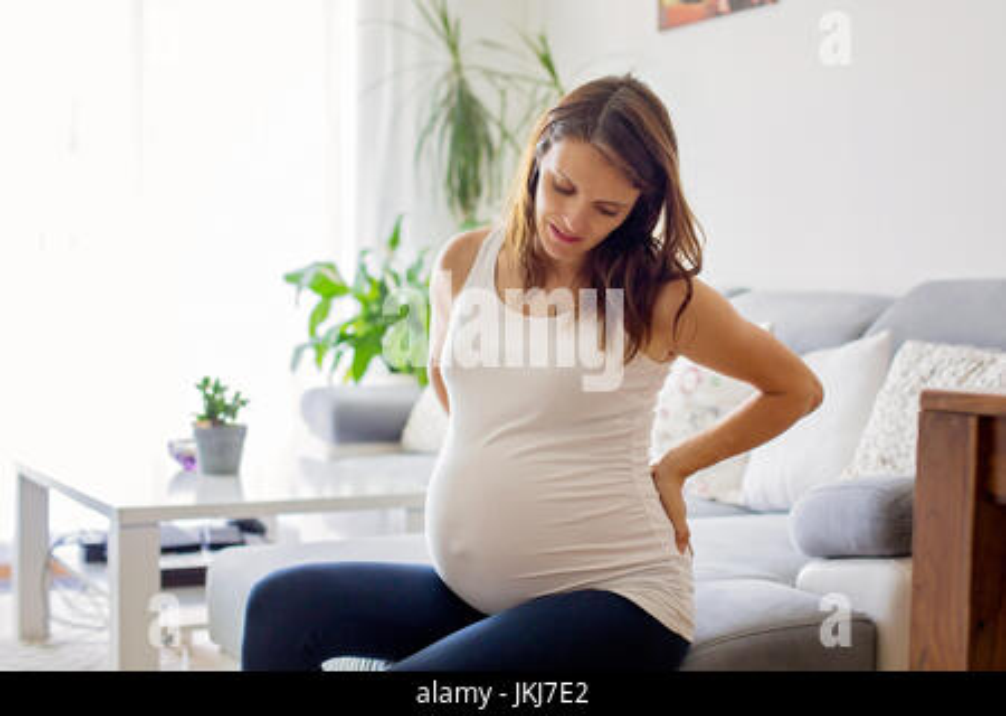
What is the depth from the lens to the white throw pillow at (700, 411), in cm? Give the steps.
Edges: (711, 370), (688, 496)
Real span across the line of sight: about 27.5 cm
Span in the image = sqrt((711 - 688)^2 + (496 - 370)^2) = 128 px
Focal length: about 1310 px
Depth = focal length * real span / span in the image = 1310 * 27.5 / 128 = 281.4 cm
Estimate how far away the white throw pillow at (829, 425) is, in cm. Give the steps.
Edges: (874, 334), (775, 512)
Real span across the line of sight: about 38.6 cm
Span in the image = sqrt((874 - 775)^2 + (512 - 334)^2) = 204 px
Depth = focal length * real span / span in the image = 1310 * 38.6 / 204 = 247.9 cm
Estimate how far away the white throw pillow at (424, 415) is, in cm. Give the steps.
Edges: (431, 386), (407, 451)
Real span across the line of sight: about 18.3 cm
Span in the image = sqrt((431 - 407)^2 + (451 - 386)^2) = 69 px
Depth = focal length * real span / span in the image = 1310 * 18.3 / 69 = 347.4 cm
